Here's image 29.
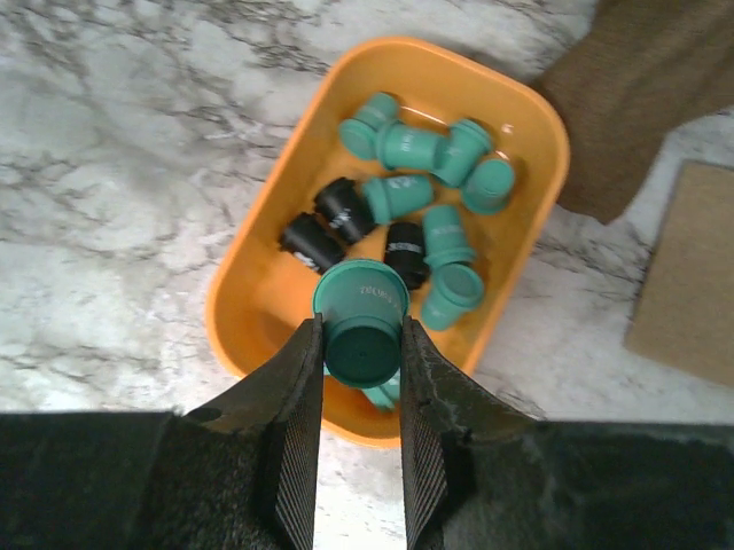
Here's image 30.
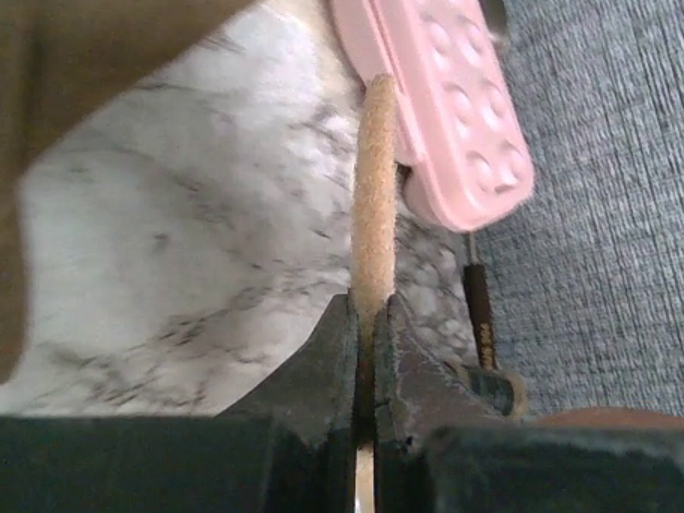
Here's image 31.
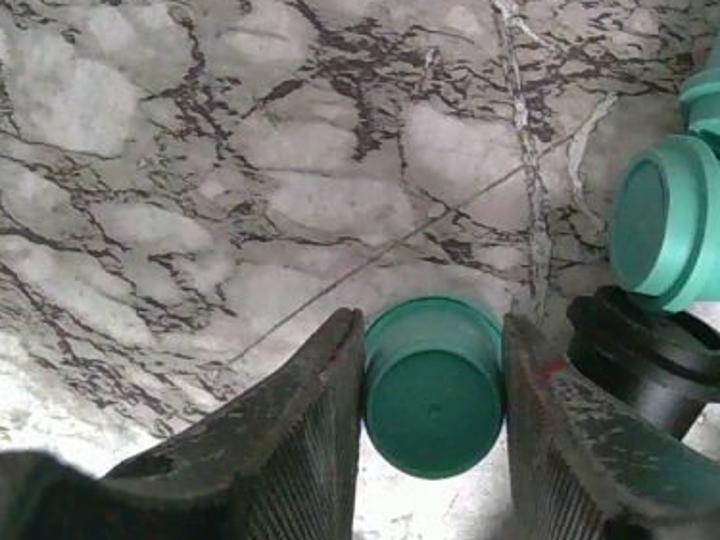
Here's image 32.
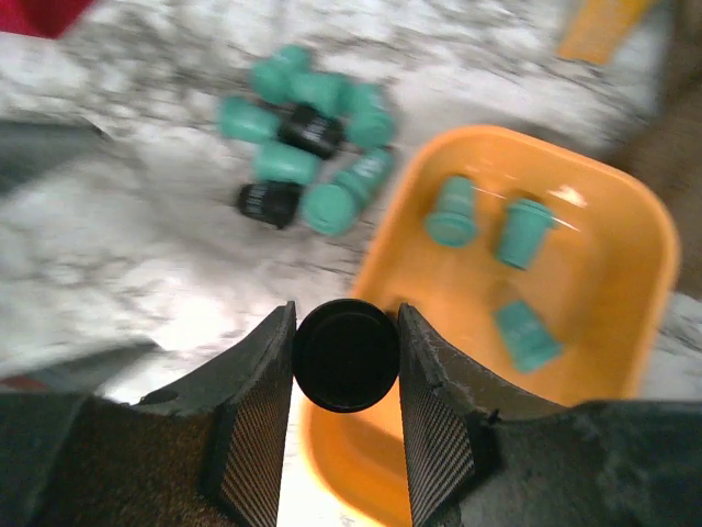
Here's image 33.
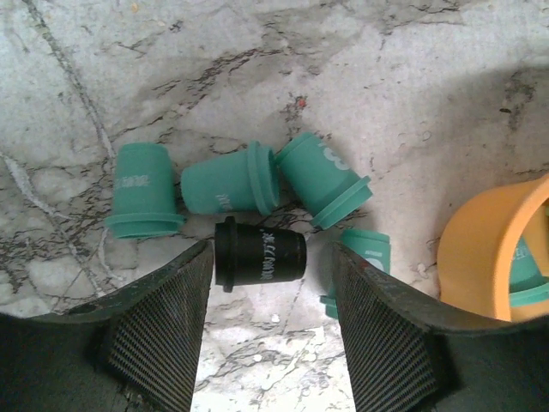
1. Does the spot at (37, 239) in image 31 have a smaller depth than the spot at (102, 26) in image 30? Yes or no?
Yes
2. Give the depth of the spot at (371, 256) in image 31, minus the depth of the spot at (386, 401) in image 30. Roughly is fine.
4 inches
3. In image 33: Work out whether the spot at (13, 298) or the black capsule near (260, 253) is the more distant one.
The spot at (13, 298)
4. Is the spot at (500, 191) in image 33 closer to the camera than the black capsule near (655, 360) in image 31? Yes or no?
No
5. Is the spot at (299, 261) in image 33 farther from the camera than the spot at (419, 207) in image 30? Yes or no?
No
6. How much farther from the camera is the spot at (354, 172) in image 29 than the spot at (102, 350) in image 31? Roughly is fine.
6 inches
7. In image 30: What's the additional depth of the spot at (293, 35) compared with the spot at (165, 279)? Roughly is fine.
4 inches
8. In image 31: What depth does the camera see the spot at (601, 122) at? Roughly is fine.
6 inches
